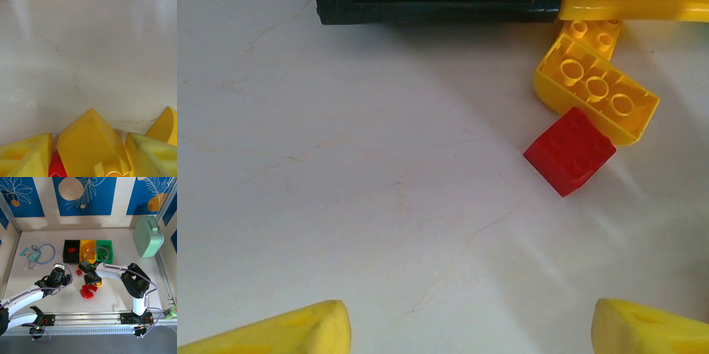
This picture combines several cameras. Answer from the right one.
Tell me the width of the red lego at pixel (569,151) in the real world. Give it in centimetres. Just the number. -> 3.5
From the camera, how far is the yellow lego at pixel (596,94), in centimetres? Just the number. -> 19.7
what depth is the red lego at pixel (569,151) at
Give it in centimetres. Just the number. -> 18.3
